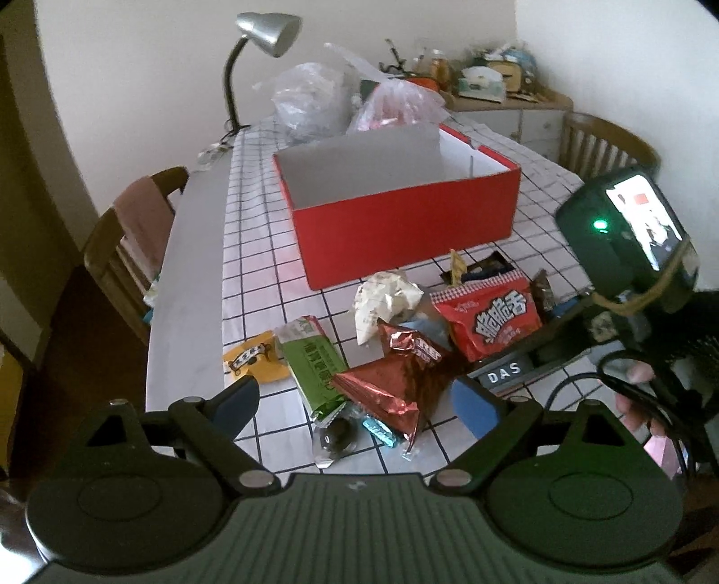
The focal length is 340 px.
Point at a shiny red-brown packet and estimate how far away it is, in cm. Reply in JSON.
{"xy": [400, 388], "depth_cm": 23.7}
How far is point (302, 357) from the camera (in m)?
0.300
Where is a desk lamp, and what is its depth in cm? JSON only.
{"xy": [273, 31], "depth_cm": 63.4}
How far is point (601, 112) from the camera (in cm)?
87.6
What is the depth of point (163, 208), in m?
0.799
